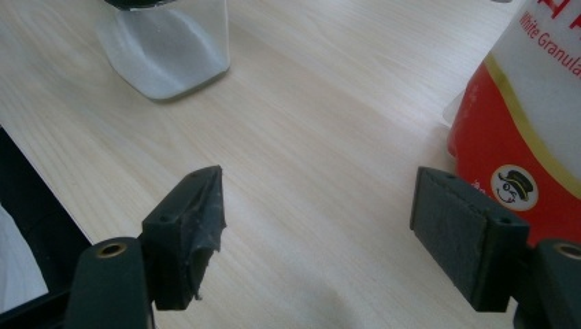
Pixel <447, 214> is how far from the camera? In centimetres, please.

Depth: 8.1 centimetres.

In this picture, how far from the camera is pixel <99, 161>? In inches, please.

Looks like 6.8 inches.

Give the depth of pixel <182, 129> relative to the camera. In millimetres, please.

The depth is 194 millimetres.

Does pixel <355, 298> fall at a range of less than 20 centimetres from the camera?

Yep

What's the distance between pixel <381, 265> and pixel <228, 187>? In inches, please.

Around 3.7 inches, point to point.

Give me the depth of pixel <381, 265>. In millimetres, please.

Maybe 154 millimetres.

